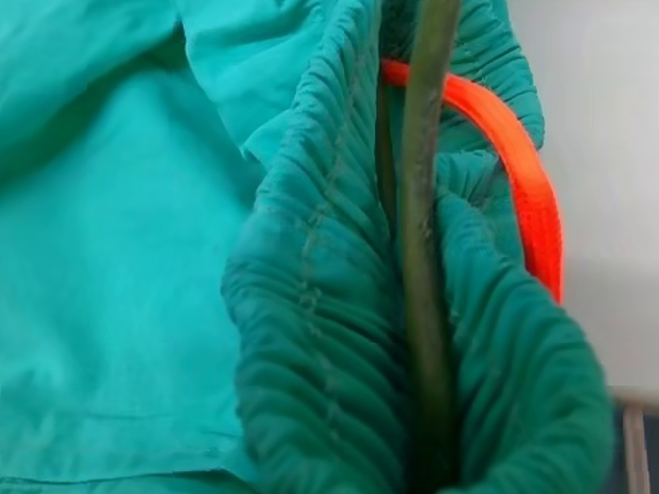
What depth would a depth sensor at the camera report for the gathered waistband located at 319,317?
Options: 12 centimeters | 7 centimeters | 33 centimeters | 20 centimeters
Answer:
7 centimeters
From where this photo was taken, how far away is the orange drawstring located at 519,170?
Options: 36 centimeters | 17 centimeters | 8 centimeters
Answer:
8 centimeters
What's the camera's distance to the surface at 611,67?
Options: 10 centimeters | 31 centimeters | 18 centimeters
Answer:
18 centimeters
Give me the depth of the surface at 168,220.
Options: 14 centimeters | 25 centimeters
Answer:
14 centimeters
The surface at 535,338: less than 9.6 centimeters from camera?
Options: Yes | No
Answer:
Yes
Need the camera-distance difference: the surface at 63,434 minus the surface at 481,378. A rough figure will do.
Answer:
6 centimeters
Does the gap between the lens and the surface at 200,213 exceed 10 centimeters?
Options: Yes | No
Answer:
Yes
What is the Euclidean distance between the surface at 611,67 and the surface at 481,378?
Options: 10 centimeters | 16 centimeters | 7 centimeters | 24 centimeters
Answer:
16 centimeters
